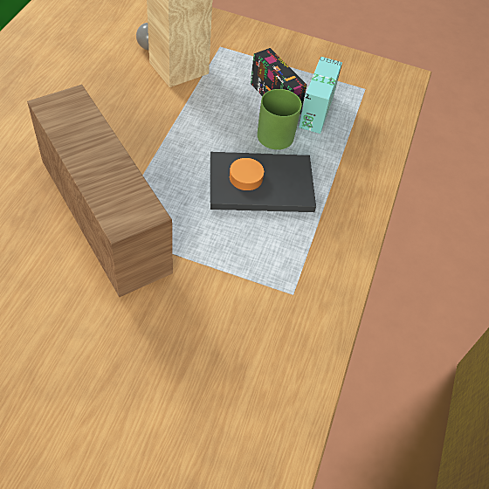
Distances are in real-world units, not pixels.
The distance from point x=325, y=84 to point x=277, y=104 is 69 millimetres.
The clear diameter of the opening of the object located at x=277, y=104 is 51 millimetres.
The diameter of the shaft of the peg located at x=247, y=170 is 43 millimetres.
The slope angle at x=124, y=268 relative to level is 90 degrees.
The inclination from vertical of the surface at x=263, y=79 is 0 degrees.
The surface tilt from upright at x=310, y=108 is 0 degrees.
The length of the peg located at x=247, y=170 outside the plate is 14 millimetres.
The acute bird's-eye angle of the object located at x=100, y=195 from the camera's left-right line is 59 degrees.
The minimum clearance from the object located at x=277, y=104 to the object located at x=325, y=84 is 12 millimetres.
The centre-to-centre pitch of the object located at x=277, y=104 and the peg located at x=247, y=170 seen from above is 99 millimetres.
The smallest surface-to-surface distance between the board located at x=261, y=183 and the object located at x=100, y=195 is 85 millimetres.
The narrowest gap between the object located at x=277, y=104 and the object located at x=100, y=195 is 202 millimetres.
